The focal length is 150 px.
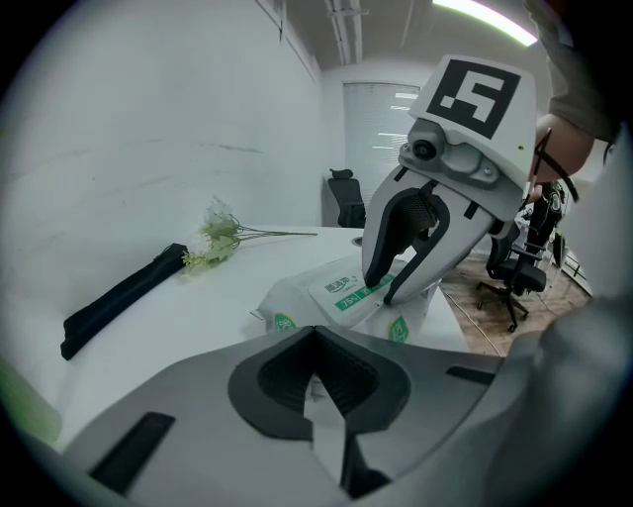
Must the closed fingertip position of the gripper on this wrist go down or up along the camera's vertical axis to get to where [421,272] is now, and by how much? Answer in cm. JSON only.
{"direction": "up", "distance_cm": 3.9}

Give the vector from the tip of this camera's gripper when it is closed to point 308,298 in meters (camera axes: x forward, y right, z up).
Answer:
(0.029, -0.014, 0.010)

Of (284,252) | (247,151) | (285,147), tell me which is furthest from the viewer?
(285,147)

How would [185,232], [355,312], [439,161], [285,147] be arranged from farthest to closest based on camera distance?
1. [285,147]
2. [185,232]
3. [355,312]
4. [439,161]

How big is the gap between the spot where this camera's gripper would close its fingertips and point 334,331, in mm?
15

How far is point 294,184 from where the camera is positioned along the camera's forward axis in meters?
1.05

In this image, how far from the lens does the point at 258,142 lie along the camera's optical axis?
0.59 metres

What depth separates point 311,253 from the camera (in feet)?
1.00

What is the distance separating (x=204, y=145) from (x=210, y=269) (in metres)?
0.41

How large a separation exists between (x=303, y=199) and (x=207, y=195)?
0.95 metres

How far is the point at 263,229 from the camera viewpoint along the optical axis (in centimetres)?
47.3

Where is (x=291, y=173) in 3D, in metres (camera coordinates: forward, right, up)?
(0.987, -0.163, 0.569)

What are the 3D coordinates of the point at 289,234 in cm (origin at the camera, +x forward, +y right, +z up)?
(40.8, -6.9, 5.3)

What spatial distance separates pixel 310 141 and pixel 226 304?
1.56m

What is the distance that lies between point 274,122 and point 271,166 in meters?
0.27

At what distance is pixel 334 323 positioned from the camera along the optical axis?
0.12 metres

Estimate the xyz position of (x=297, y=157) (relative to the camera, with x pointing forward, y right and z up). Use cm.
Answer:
(103.4, -13.0, 73.7)

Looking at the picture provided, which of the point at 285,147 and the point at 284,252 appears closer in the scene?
the point at 284,252

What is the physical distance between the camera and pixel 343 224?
1.72 meters

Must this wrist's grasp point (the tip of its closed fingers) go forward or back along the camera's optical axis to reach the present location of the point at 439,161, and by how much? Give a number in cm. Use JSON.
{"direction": "back", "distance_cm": 3.3}

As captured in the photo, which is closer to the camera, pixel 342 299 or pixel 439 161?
pixel 439 161

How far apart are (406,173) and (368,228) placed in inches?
2.40

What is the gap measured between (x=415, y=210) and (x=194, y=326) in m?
0.27

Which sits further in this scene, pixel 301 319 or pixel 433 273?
pixel 301 319

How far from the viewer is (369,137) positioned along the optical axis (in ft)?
5.34

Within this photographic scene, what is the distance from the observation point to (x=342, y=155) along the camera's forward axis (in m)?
1.81

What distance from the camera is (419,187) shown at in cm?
10.1
